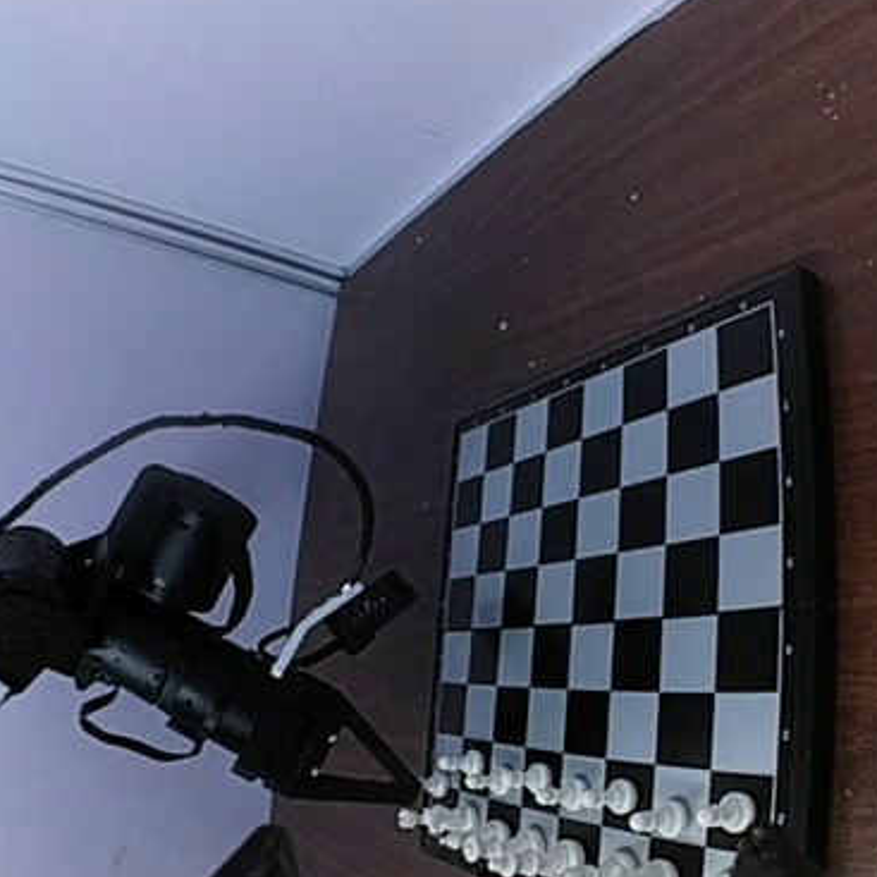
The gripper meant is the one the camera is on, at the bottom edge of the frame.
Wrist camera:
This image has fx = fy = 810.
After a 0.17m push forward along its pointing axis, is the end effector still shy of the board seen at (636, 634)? yes
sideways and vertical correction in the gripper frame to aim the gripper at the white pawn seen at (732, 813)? right by 0.084m and down by 0.151m
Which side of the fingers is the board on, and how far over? right by 0.057m
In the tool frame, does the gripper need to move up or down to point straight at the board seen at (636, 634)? down
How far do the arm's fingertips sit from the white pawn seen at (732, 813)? 0.217m
